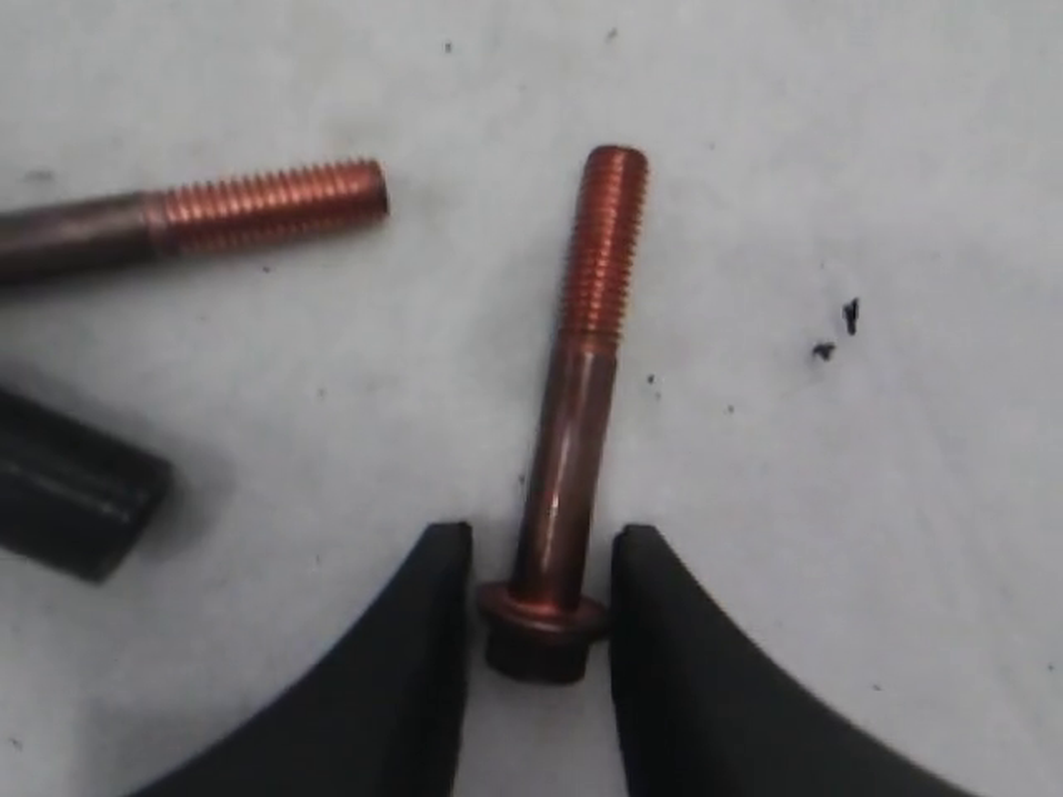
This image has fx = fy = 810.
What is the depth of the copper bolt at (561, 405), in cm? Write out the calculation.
Real span ≈ 6.7 cm
Endpoints: (536, 679), (583, 168)
Span in pixels = √((583 - 536)² + (679 - 168)²) = 513 px
Depth = focal length × real span / span in pixels = 810 × 6.7 / 513 = 10.6 cm
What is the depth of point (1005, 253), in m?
0.12
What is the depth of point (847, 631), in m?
0.13
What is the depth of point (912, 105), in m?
0.12
